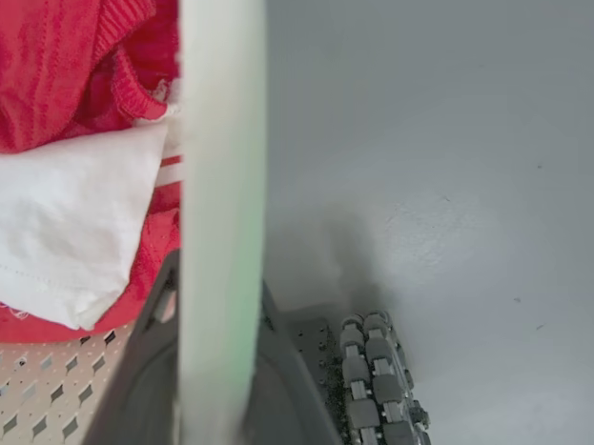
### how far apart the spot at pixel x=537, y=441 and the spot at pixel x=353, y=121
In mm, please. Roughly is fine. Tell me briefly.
Close to 370 mm.

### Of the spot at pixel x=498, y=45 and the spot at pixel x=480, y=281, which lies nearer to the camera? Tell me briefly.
Should be the spot at pixel x=498, y=45.

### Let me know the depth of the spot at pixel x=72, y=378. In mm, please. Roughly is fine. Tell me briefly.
I'd say 195 mm.

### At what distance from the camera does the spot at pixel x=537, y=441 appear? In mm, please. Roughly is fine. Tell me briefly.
498 mm from the camera.

